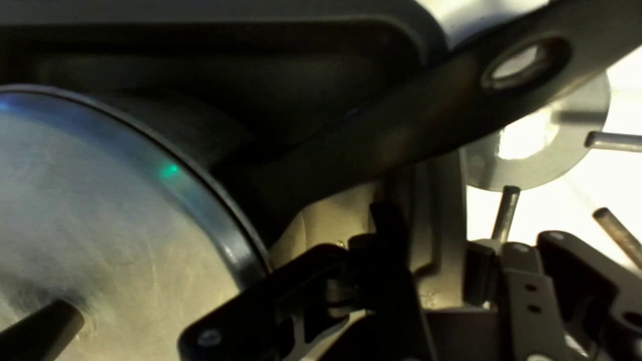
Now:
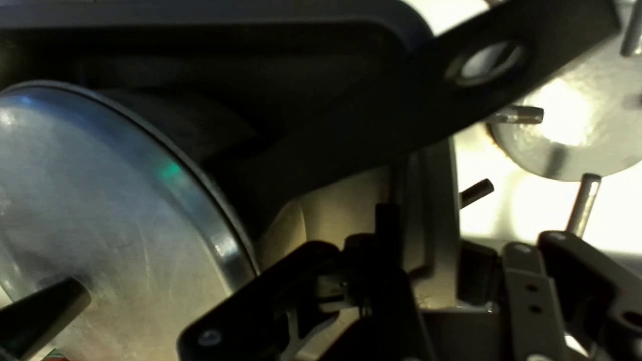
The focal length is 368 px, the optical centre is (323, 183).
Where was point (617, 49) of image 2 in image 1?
hidden
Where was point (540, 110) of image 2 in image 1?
hidden
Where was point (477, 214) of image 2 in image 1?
hidden
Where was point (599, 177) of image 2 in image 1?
[518, 190]
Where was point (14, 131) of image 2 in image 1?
out of view
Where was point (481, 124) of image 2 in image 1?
hidden
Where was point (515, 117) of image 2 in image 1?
hidden
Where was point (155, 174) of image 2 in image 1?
moved
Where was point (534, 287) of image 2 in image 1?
on the gripper
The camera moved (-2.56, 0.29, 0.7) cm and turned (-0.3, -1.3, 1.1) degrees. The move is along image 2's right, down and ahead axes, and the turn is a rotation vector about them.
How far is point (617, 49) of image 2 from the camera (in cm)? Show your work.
Match in image 1: hidden, so can't triangulate
Estimated depth ≈ 15.4 cm
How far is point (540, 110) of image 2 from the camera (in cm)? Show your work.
Match in image 1: hidden, so can't triangulate
Estimated depth ≈ 15.1 cm
